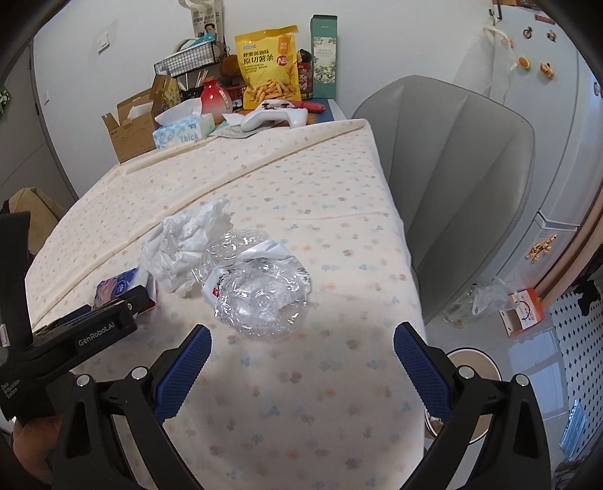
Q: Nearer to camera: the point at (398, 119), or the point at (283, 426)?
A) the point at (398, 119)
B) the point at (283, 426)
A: B) the point at (283, 426)
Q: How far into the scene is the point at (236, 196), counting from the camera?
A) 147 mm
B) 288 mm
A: B) 288 mm
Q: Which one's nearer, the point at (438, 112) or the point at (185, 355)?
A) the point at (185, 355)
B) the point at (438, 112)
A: A) the point at (185, 355)
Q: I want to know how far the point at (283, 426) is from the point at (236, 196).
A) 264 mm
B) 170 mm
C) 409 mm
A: A) 264 mm
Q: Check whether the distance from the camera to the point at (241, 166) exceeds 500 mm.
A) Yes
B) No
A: B) No
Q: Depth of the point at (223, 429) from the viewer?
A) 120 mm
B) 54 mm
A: A) 120 mm
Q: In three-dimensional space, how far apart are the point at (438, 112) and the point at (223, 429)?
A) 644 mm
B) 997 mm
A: A) 644 mm
